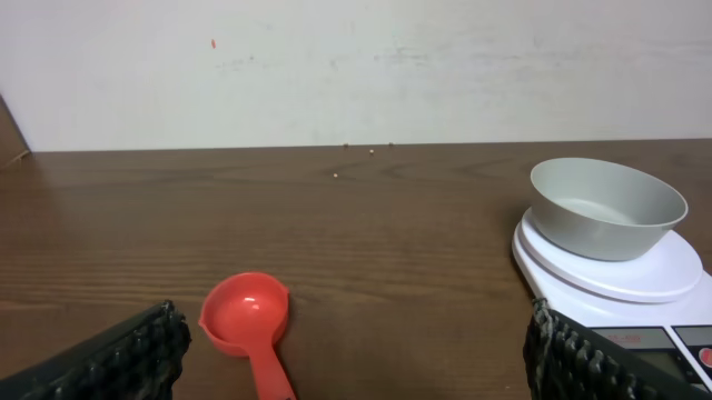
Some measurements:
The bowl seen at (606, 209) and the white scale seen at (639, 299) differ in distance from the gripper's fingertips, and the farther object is the bowl.
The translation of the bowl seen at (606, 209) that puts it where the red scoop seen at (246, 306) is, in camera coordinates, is 0.338 m to the left, 0.078 m down and 0.061 m back.
